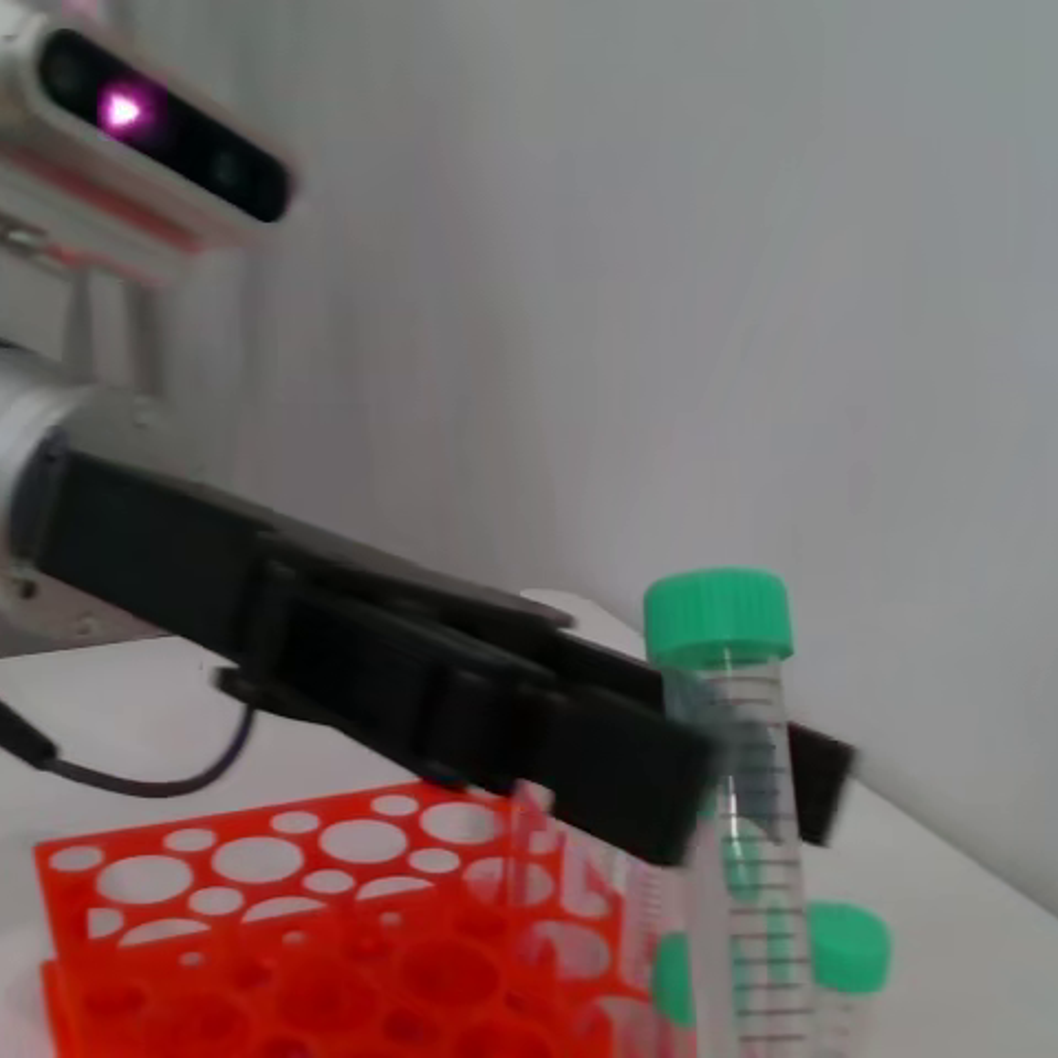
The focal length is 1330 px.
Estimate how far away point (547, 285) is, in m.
0.781
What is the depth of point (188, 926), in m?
0.420
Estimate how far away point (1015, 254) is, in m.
0.509
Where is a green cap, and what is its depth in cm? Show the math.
Position in the image: (847, 935)
Edge pixels: (848, 904), (848, 992)
Apparent span = 992 - 904 = 88 px
True span ≈ 2.0 cm
Depth = focal length · true span / apparent span = 1330 · 2.0 / 88 = 30.2 cm
